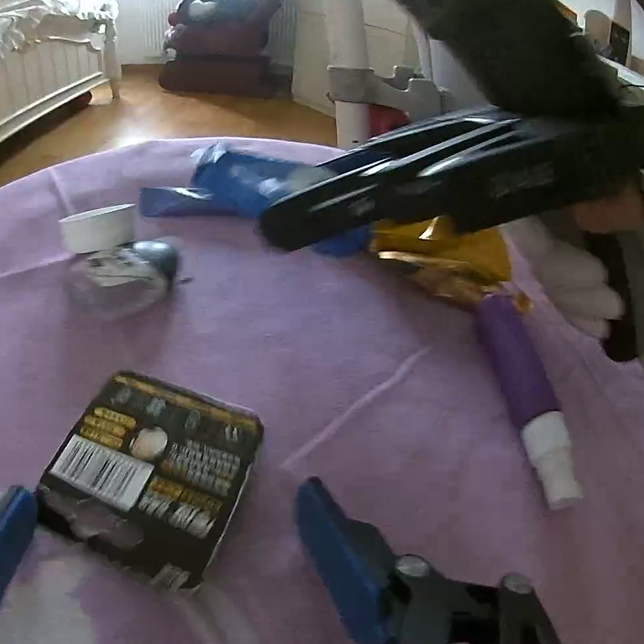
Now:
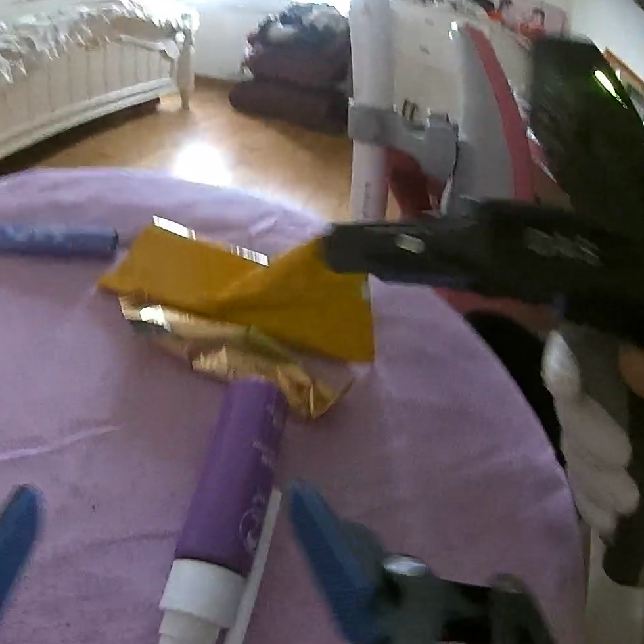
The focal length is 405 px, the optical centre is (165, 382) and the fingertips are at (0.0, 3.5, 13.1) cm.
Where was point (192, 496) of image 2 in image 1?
[499, 385]
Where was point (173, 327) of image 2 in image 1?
[421, 264]
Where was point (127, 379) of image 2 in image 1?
[404, 311]
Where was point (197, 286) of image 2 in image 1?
[405, 233]
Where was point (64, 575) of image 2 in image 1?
[471, 470]
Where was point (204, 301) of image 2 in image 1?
[417, 244]
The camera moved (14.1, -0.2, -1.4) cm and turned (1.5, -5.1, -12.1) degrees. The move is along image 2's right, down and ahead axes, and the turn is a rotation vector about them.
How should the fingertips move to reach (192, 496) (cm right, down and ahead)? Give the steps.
In image 1: (499, 385)
Lens distortion: too large to triangulate
Depth by eye ~ 13.4 cm
Right of the camera = (x - centre x) * depth / focal length = (192 - 165) * 13.4 / 405 = 0.9 cm
Down from the camera = (y - centre y) * depth / focal length = (496 - 382) * 13.4 / 405 = 3.8 cm
From the fingertips = (right, down, depth) - fingertips = (0.9, 3.8, 13.4) - (0.0, 3.5, 13.1) = (0.9, 0.3, 0.3) cm
Would closing now pinch that exact spot? yes
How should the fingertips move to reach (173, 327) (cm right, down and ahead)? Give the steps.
In image 1: (421, 264)
Lens distortion: too large to triangulate
Depth by eye ~ 16.7 cm
Right of the camera = (x - centre x) * depth / focal length = (173 - 165) * 16.7 / 405 = 0.3 cm
Down from the camera = (y - centre y) * depth / focal length = (327 - 382) * 16.7 / 405 = -2.3 cm
From the fingertips = (right, down, depth) - fingertips = (0.3, -2.3, 16.7) - (0.0, 3.5, 13.1) = (0.3, -5.8, 3.6) cm
Would closing now pinch that exact spot? no
